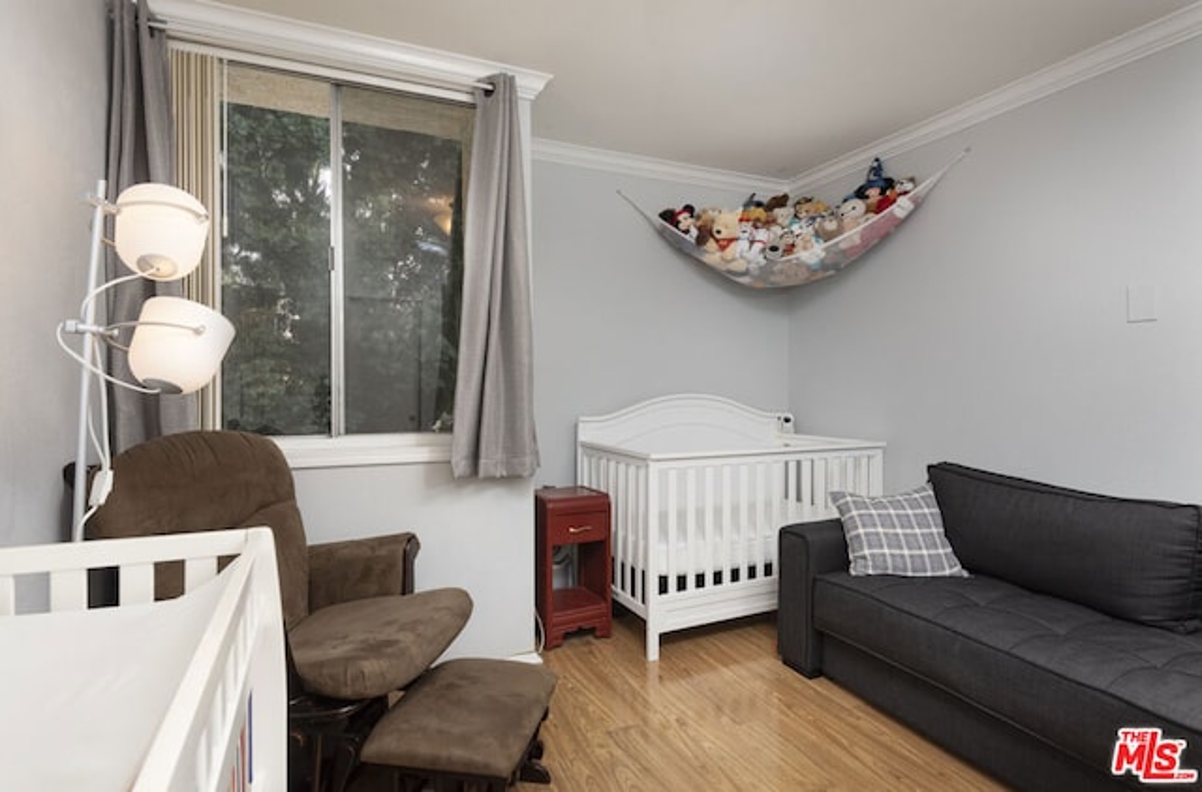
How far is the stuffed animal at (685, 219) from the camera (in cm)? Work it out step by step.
Opposite edges: (687, 203), (689, 238)
Real size ≈ 19.8 cm
Size in pixels = sqrt((689 - 687)^2 + (238 - 203)^2) = 35 px
Focal length ≈ 580 px
Distance from the camera = focal length * real size / size in pixels = 580 * 19.8 / 35 = 328.1 cm
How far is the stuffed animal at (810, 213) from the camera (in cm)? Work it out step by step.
Opposite edges: (793, 211), (831, 211)
Real size ≈ 21.3 cm
Size in pixels = 831 - 793 = 38 px
Distance from the camera = focal length * real size / size in pixels = 580 * 21.3 / 38 = 325.1 cm
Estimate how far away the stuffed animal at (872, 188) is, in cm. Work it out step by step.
Opposite edges: (879, 158), (855, 198)
Real size ≈ 24.8 cm
Size in pixels = sqrt((879 - 855)^2 + (198 - 158)^2) = 47 px
Distance from the camera = focal length * real size / size in pixels = 580 * 24.8 / 47 = 306.0 cm
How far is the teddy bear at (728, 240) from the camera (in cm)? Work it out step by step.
Opposite edges: (721, 210), (727, 270)
Real size ≈ 34.0 cm
Size in pixels = sqrt((727 - 721)^2 + (270 - 210)^2) = 60 px
Distance from the camera = focal length * real size / size in pixels = 580 * 34.0 / 60 = 328.7 cm
